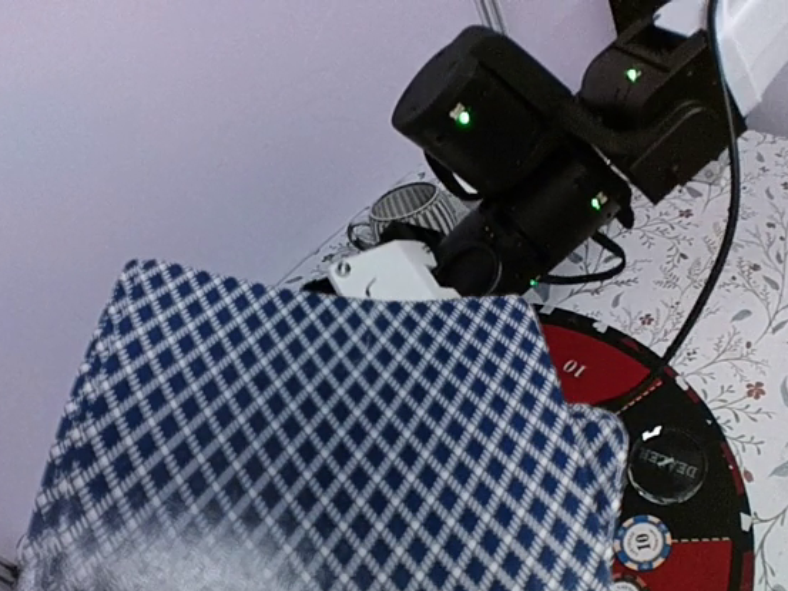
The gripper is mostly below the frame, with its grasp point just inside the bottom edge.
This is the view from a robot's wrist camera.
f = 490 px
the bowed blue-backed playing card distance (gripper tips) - 5.6 cm
